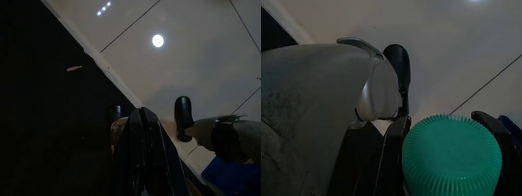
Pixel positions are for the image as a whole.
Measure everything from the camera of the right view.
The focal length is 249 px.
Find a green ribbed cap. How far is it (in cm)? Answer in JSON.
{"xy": [450, 161], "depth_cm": 6.6}
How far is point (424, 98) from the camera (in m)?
0.667
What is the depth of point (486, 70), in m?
0.662
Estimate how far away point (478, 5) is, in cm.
63.7
